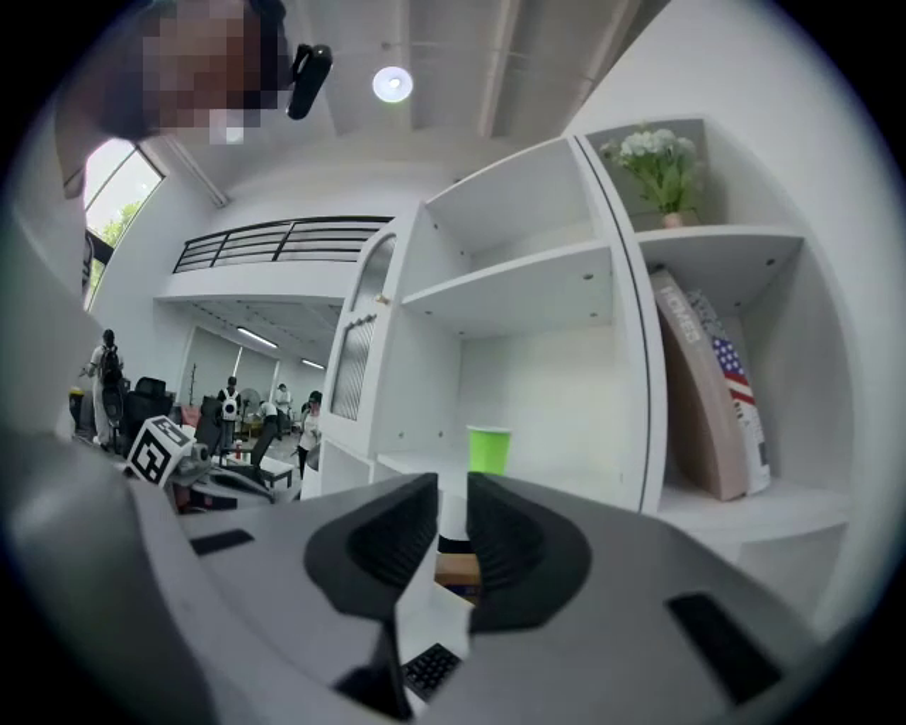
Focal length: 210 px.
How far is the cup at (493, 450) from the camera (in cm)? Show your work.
Real size ≈ 5.9 cm
Edges: (468, 449), (508, 452)
Size in pixels = √((508 − 468)² + (452 − 449)²) = 40 px
Distance from the camera = focal length × real size ÷ size in pixels = 210 × 5.9 ÷ 40 = 31.0 cm
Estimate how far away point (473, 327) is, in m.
0.520
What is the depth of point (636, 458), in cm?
15.4
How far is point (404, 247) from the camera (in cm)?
47.5
